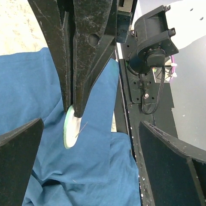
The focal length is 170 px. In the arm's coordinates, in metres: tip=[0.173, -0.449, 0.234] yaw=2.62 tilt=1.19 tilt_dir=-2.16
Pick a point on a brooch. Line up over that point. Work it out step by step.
Brooch: pixel (70, 128)
Going straight down, the gripper lands at: (77, 141)
Gap right in the picture ≈ -0.017 m
Gap up in the picture ≈ -0.005 m, after correcting for the viewing angle (in raw pixels, the point is above the landing spot)
Picture right, in the arm's axes = (cos(yaw), sin(yaw)) = (cos(2.62), sin(2.62)) = (-0.867, 0.498)
Picture up, in the arm's axes = (-sin(yaw), cos(yaw)) = (-0.498, -0.867)
Move = gap right · picture right + gap up · picture up = -0.017 · (-0.867, 0.498) + (-0.005) · (-0.498, -0.867) = (0.017, -0.004) m
New position = tip + move = (0.173, -0.449) + (0.017, -0.004) = (0.190, -0.453) m
Length of the move = √(0.017² + (-0.004)²) = 0.017 m
Already lined up (within 0.02 m)? 0.017 < 0.02, so yes
